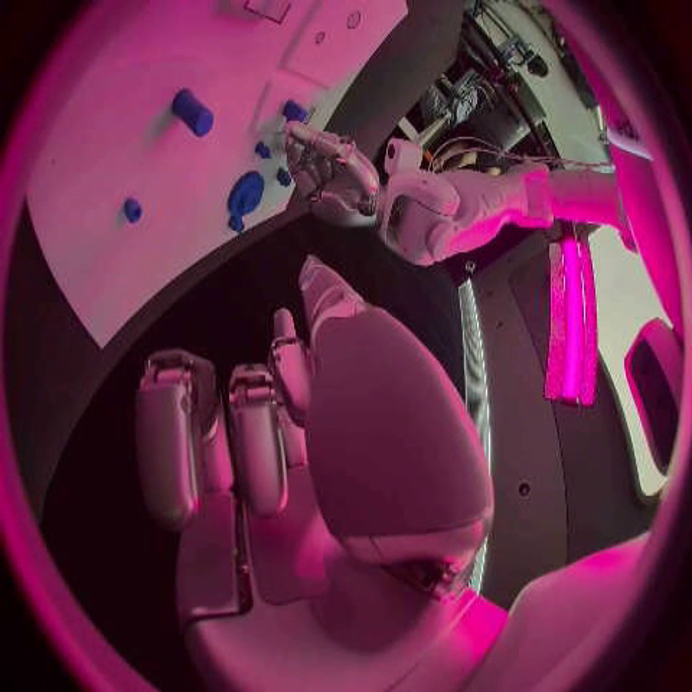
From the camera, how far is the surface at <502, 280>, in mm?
1976
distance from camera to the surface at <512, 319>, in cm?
157.9
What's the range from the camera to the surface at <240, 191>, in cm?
20.3
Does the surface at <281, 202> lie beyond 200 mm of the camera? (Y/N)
Y.
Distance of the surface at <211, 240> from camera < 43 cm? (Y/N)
Y.
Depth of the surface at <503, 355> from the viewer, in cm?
147.7
